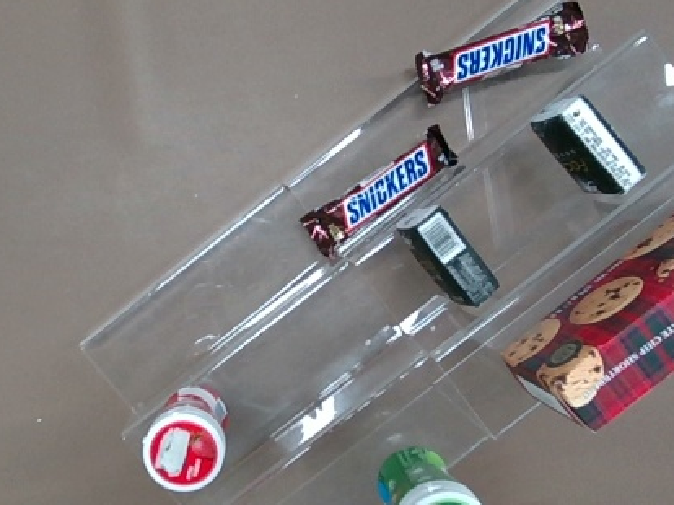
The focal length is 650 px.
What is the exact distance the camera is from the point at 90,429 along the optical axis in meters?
0.563

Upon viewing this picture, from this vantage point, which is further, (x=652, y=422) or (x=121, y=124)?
(x=652, y=422)

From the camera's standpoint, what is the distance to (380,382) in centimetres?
50.6

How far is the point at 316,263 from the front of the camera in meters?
0.578

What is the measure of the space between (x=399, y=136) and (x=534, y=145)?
0.120 metres

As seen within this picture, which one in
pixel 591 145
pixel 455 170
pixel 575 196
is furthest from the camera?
pixel 575 196

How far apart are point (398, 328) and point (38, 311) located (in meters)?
0.324

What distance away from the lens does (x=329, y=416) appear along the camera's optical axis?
504 millimetres

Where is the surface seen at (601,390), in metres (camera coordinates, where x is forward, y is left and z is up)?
(0.376, -0.148, -0.078)

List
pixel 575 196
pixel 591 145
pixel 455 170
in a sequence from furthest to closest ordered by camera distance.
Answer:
pixel 575 196 > pixel 455 170 > pixel 591 145

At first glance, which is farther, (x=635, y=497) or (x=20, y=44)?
(x=635, y=497)

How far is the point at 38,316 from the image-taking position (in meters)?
0.553

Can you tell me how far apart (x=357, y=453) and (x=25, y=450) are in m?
0.310

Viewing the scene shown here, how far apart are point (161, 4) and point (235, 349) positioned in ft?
1.008

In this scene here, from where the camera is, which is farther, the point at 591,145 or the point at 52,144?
the point at 52,144

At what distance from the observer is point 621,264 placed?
0.473 meters

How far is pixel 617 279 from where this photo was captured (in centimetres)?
45.1

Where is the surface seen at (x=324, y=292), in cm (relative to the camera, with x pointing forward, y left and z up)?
(58.3, 1.2, -3.6)

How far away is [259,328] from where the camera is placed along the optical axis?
1.878 feet

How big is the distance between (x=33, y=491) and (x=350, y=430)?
0.308 m

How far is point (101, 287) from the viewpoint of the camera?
559mm

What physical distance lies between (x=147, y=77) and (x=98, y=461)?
349mm

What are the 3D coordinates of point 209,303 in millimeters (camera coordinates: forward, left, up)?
(568, 114, -46)
